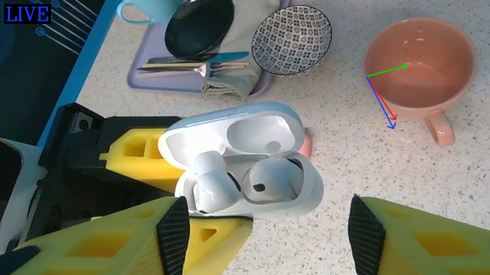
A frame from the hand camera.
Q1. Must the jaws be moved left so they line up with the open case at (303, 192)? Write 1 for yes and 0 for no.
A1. 0

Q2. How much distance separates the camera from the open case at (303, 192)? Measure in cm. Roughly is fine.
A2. 12 cm

